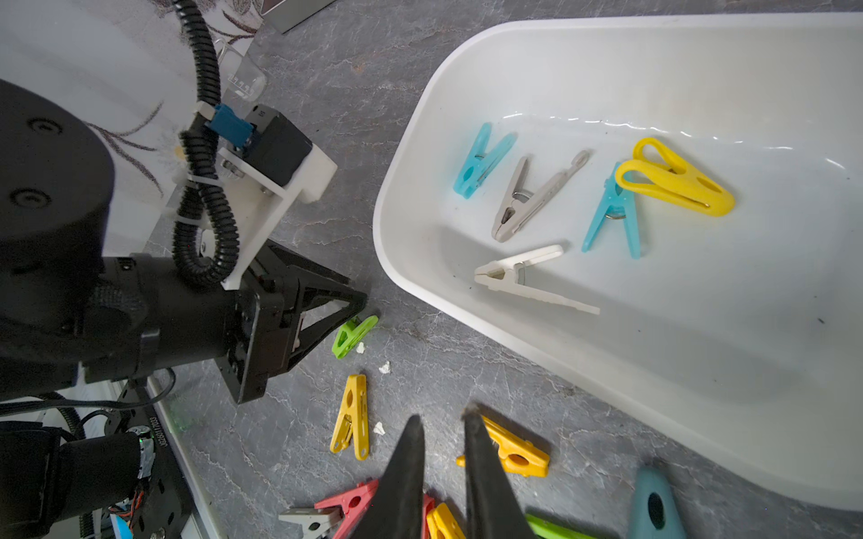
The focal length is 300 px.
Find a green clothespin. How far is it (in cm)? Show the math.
Pixel: (354, 335)
Endpoints: (332, 351), (366, 318)
Size in the image = √((366 − 332)² + (351 − 318)²) = 47 px
Physical size ≈ 4.1 cm
Distance = focal length × physical size / size in the image = 300 × 4.1 / 47 = 26.2 cm
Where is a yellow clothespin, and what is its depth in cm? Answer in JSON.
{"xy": [513, 455], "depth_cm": 17.8}
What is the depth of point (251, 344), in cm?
16.5
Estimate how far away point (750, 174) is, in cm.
16.3
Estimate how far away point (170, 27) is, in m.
0.44
